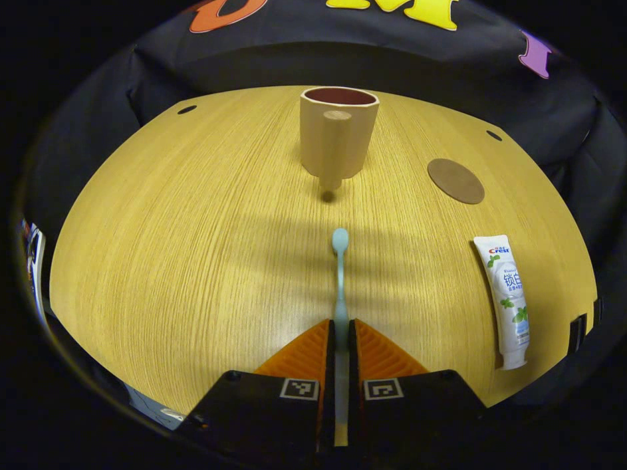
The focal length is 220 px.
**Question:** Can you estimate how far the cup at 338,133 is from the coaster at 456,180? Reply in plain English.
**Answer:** roughly 0.202 meters

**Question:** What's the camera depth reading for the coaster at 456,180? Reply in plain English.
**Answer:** Its depth is about 0.232 meters.

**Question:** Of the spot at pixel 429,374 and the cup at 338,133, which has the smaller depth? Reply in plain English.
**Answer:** The spot at pixel 429,374 is closest.

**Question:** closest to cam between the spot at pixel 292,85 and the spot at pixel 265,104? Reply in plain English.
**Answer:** I'd say the spot at pixel 265,104.

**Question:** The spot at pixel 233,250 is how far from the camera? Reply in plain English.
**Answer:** I'd say 0.181 meters.

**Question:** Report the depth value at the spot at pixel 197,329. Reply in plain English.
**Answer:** That's 0.142 meters.

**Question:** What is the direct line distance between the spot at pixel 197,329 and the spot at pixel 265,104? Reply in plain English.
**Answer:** The distance is about 0.462 meters.

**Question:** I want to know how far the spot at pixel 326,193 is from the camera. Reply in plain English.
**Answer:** About 0.216 meters.

